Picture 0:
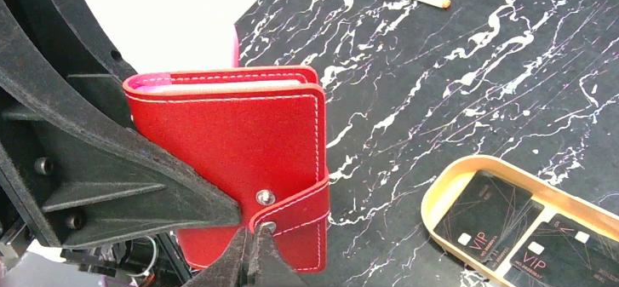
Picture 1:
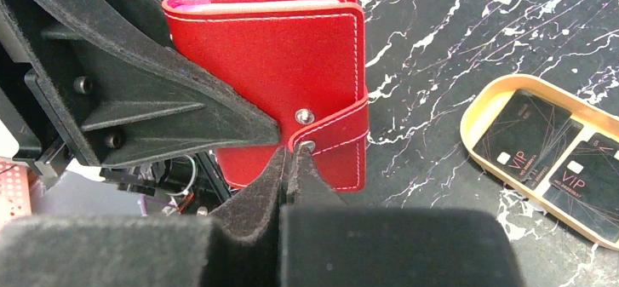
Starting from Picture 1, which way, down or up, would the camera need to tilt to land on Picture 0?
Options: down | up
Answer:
up
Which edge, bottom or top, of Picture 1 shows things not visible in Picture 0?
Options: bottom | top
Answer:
bottom
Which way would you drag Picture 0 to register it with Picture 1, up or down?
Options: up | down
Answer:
up
